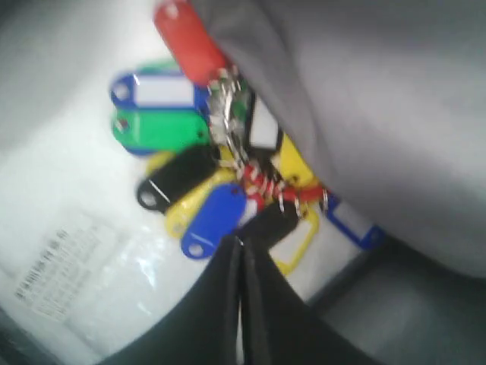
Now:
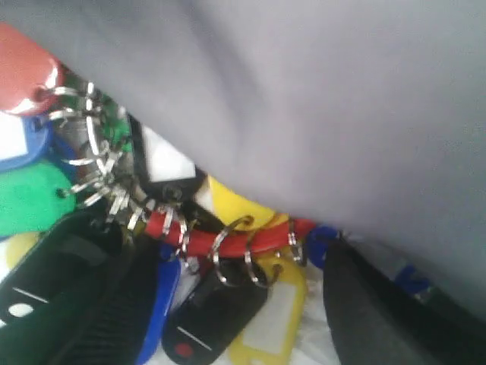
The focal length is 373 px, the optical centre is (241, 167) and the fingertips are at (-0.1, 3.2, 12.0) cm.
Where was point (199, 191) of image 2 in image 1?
[273, 155]
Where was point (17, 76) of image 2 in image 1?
[201, 60]
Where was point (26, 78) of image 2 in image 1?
[207, 63]
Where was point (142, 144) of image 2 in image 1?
[251, 121]
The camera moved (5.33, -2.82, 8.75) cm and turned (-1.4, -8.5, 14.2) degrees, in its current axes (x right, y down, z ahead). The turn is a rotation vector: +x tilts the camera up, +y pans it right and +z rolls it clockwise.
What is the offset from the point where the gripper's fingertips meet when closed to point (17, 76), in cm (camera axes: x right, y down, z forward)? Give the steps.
Same point in image 1: (201, 60)
Lens distortion: small
Without the rotation = (201, 60) rotated by (1.4, 8.5, -14.2) degrees = (230, 58)
Disparity in x = 230 - 17 = 213 px
Pixels from centre = 230 - 241 = -11 px
Depth = (focal length * move right - pixels from centre * move ahead) / disparity = (373 * 5.33 - (-11) * 8.75) / 213 = (1988.09 - (-96.25)) / 213 = 2084.34 / 213 = 9.8 cm
Right of the camera = (x - centre x) * depth / focal length = (17 - 241) * 9.8 / 373 = -5.9 cm
Down from the camera = (y - centre y) * depth / focal length = (76 - 167) * 9.8 / 373 = -2.4 cm
Offset = (right, down, depth) - fingertips = (-5.9, -2.4, 9.8) - (-0.1, 3.2, 12.0) = (-5.8, -5.6, -2.2) cm
Between the fingers? no
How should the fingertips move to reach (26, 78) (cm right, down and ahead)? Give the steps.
Same point in image 1: (207, 63)
Lens distortion: small
Without the rotation = (207, 63) rotated by (1.4, 8.5, -14.2) degrees = (236, 59)
Disparity in x = 236 - 26 = 210 px
Pixels from centre = 236 - 241 = -5 px
Depth = (focal length * move right - pixels from centre * move ahead) / disparity = (373 * 5.33 - (-5) * 8.75) / 210 = (1988.09 - (-43.75)) / 210 = 2031.84 / 210 = 9.7 cm
Right of the camera = (x - centre x) * depth / focal length = (26 - 241) * 9.7 / 373 = -5.6 cm
Down from the camera = (y - centre y) * depth / focal length = (78 - 167) * 9.7 / 373 = -2.3 cm
Offset = (right, down, depth) - fingertips = (-5.6, -2.3, 9.7) - (-0.1, 3.2, 12.0) = (-5.5, -5.5, -2.3) cm
Between the fingers? no
